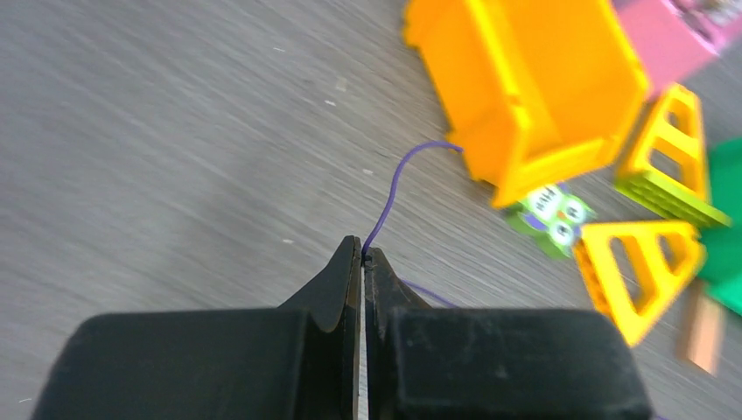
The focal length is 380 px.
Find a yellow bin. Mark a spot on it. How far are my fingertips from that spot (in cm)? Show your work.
Where the fingertips would meet: pixel (363, 257), depth ~ 14.9 cm
Yellow bin: pixel (536, 72), depth ~ 32.1 cm
Ahead = object depth - fingertip depth = 32.1 - 14.9 = 17.2 cm
Right of the fingertips ~ 14.4 cm
Down from the fingertips ~ -13.7 cm
Distance = sqrt(ahead**2 + right**2 + down**2) = sqrt(17.2**2 + 14.4**2 + (-13.7)**2) = 26.3 cm
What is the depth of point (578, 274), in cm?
30.2
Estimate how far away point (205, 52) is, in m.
0.246
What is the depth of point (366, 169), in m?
0.264
